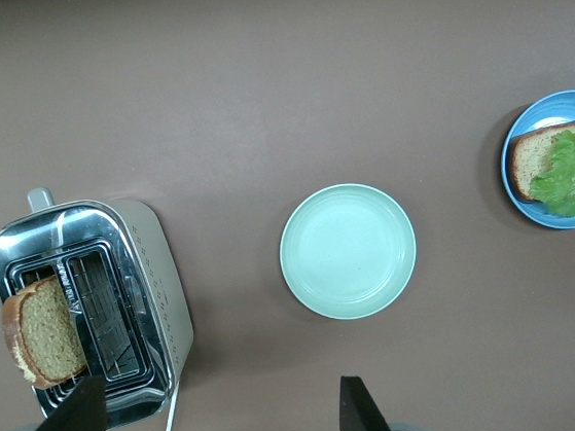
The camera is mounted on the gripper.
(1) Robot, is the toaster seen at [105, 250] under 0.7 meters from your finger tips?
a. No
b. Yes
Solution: b
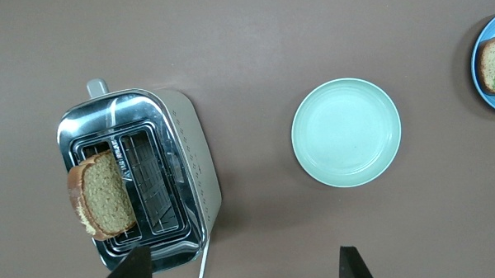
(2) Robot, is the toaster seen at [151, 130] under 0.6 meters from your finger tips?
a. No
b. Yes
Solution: b
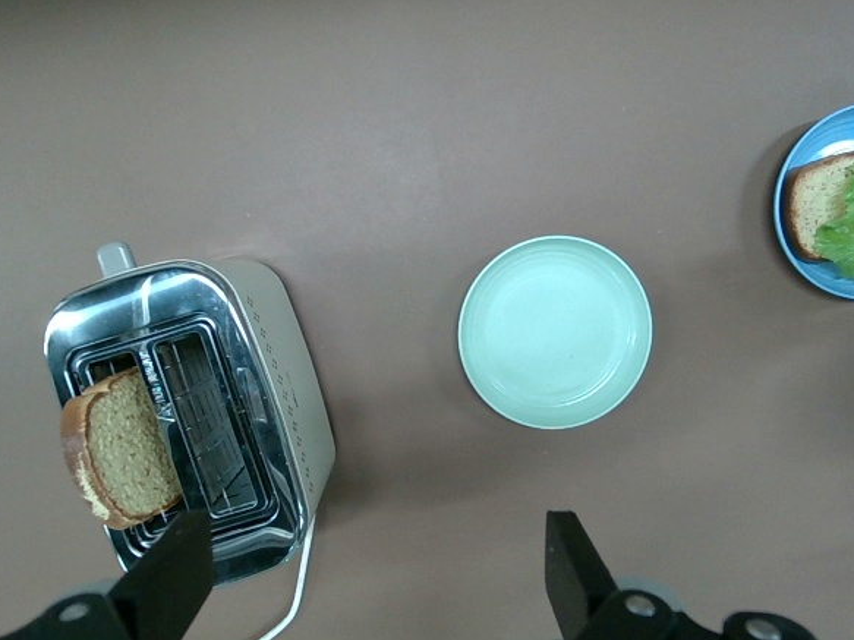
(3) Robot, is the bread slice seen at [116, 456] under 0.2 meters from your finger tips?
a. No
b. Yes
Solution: a
